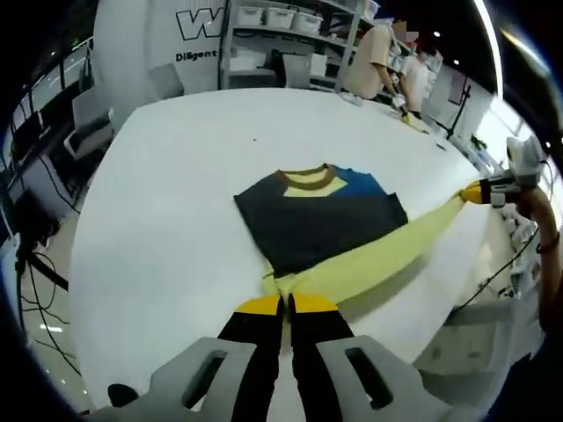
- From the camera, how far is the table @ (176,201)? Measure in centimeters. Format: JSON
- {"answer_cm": 30}
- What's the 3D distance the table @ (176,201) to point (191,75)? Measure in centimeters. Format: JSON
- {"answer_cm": 242}
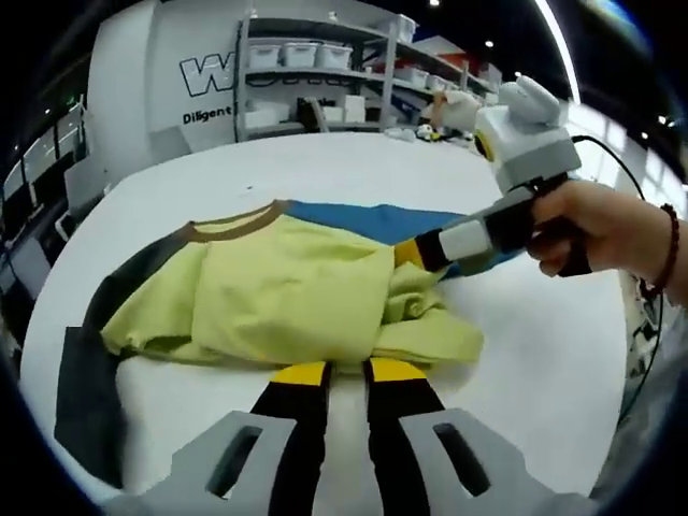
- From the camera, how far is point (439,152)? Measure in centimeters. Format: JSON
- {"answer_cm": 79}
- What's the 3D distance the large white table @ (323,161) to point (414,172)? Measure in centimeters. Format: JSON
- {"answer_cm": 21}
